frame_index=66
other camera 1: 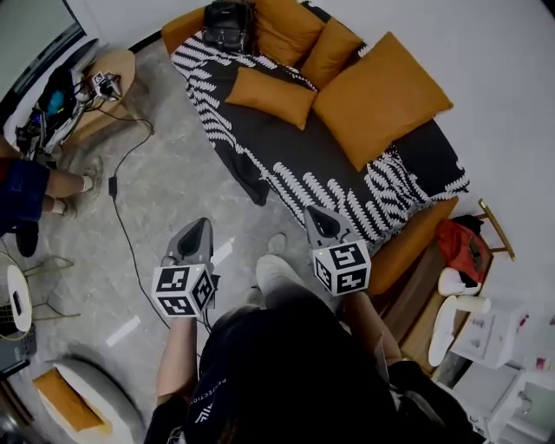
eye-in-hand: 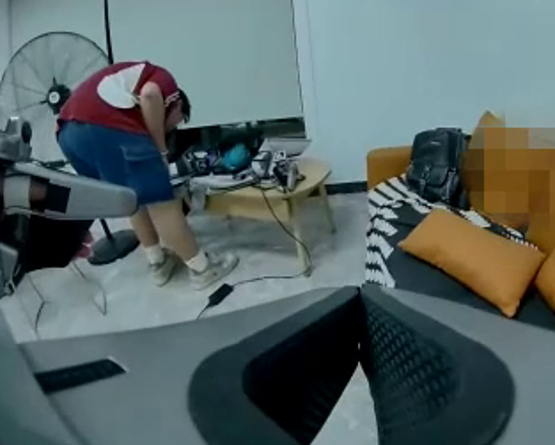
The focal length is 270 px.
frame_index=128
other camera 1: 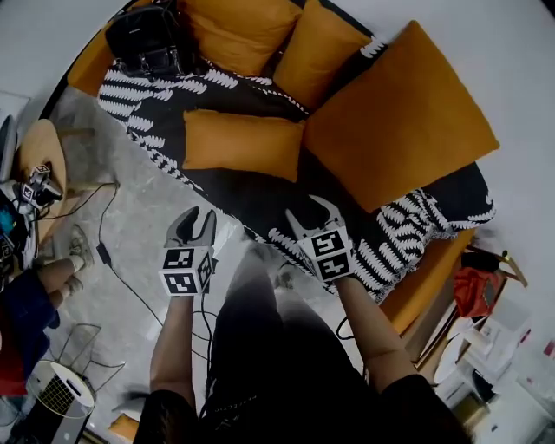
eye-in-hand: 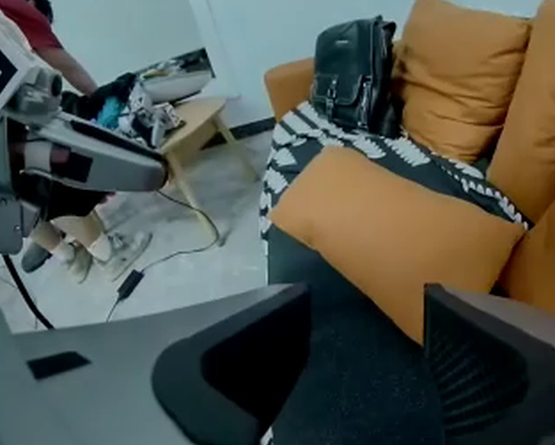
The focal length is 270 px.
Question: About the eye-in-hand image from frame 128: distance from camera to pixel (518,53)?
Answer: 0.253 meters.

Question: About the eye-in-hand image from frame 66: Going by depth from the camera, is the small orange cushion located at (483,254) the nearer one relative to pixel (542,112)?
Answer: Yep.

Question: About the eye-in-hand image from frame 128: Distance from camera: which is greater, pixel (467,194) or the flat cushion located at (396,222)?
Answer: Pixel (467,194).

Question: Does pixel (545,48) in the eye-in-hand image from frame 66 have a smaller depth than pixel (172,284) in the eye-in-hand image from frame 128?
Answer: Yep.

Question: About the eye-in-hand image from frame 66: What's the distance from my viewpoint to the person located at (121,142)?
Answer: 1.192 meters.

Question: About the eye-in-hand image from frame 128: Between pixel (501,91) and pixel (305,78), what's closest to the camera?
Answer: Pixel (501,91).

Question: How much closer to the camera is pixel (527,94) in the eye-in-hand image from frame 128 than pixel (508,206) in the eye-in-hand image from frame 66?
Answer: 0.432 meters.

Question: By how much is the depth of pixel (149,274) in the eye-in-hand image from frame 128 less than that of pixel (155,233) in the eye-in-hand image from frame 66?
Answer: 0.339 meters.

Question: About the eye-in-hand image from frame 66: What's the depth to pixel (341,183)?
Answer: 1.953 meters.

